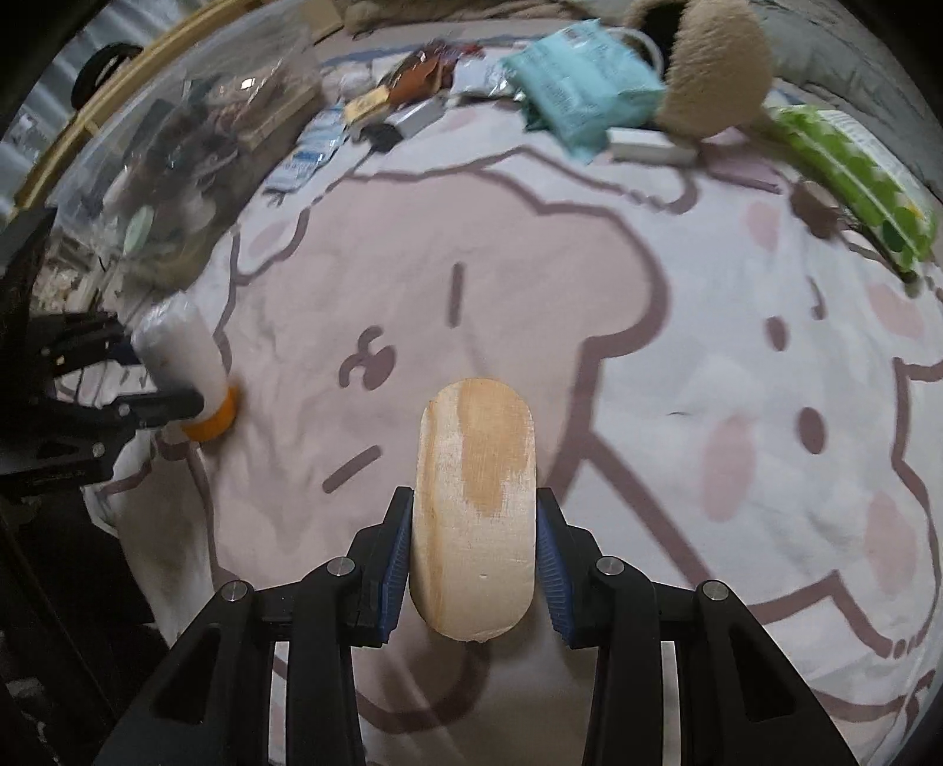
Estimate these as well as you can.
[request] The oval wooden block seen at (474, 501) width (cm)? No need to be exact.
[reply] 4cm
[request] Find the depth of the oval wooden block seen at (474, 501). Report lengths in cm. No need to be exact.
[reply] 10cm
